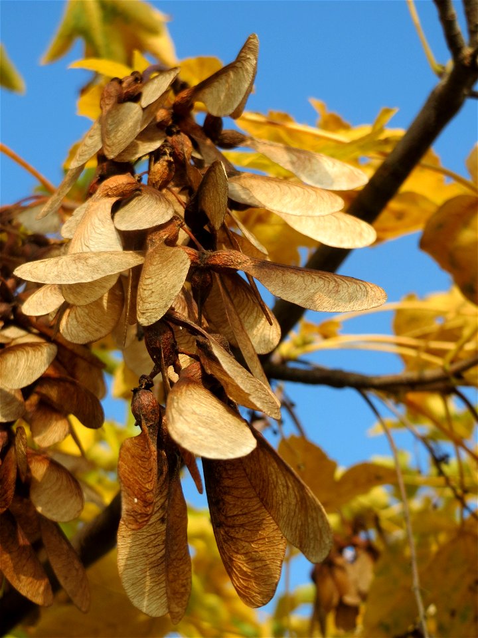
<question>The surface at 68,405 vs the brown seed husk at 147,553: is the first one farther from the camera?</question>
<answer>Yes</answer>
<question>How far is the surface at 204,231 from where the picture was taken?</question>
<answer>Maybe 296 mm.</answer>
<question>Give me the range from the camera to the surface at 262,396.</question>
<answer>Somewhere near 245 mm.</answer>
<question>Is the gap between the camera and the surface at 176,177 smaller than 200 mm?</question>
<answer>No</answer>
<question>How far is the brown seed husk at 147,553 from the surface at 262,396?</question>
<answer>Around 44 mm, point to point.</answer>
